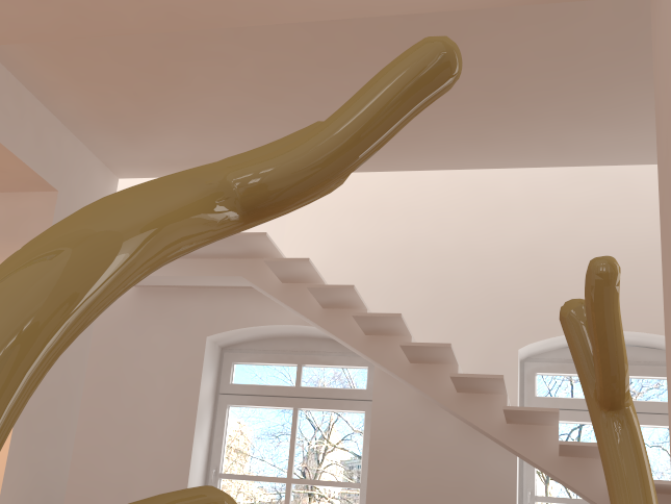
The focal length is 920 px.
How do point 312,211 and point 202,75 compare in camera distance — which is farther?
point 312,211

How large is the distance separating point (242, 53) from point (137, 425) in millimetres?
3374

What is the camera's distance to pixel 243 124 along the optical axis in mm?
5290

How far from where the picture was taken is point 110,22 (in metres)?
3.66

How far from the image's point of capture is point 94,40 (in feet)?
14.9

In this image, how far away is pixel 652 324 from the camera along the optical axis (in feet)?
20.7

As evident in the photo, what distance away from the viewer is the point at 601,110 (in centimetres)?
487

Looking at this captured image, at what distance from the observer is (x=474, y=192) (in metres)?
6.91

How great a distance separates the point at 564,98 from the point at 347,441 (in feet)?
15.4

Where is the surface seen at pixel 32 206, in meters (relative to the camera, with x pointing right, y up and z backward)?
(-1.81, 0.27, -5.40)

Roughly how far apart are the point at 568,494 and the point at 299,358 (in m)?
2.75

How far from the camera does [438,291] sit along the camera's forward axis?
670 centimetres

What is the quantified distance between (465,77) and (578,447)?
210 centimetres

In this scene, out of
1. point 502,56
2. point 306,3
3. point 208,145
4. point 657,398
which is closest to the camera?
point 306,3

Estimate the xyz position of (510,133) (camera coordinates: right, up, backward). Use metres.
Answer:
(0.96, 0.65, -5.18)

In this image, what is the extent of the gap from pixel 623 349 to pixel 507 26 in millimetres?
4142

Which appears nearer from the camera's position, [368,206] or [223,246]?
[223,246]

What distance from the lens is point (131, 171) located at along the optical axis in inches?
238

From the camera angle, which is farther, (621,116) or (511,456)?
(511,456)

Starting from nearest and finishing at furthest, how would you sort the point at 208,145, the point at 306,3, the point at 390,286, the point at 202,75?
the point at 306,3 < the point at 202,75 < the point at 208,145 < the point at 390,286

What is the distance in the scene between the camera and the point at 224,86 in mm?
4898

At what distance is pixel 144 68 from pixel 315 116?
3.23 ft

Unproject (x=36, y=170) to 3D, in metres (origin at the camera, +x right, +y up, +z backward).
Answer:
(-1.70, 0.47, -5.17)
